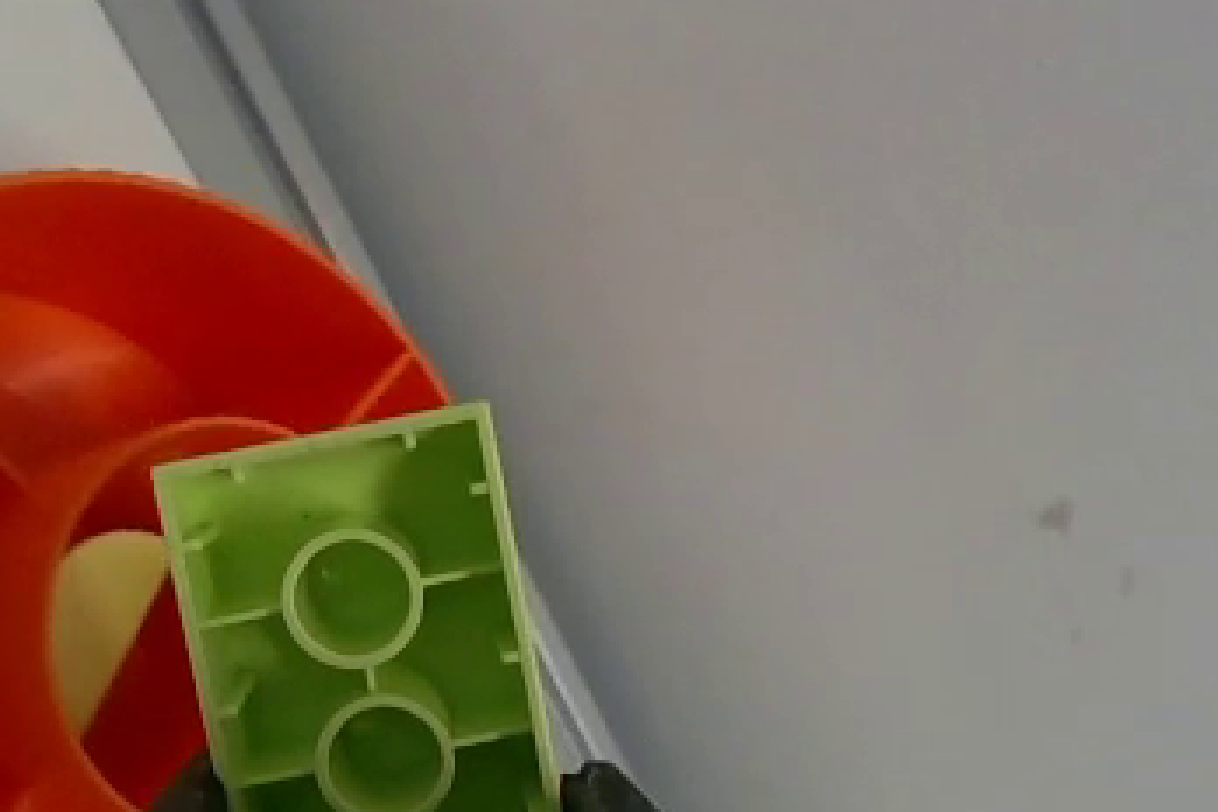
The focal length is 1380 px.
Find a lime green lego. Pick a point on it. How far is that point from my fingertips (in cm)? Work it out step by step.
Where the fingertips would meet: at (405, 781), depth ≈ 14.9 cm
Lime green lego: at (348, 579), depth ≈ 12.7 cm
Ahead = object depth - fingertip depth = 12.7 - 14.9 = -2.2 cm
Right of the fingertips ≈ -0.5 cm
Down from the fingertips ≈ -2.2 cm
Distance = √(ahead² + right² + down²) = √((-2.2)² + (-0.5)² + (-2.2)²) = 3.2 cm
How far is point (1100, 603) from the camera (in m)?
0.323
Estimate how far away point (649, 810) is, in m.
0.123
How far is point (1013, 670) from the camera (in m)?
0.347
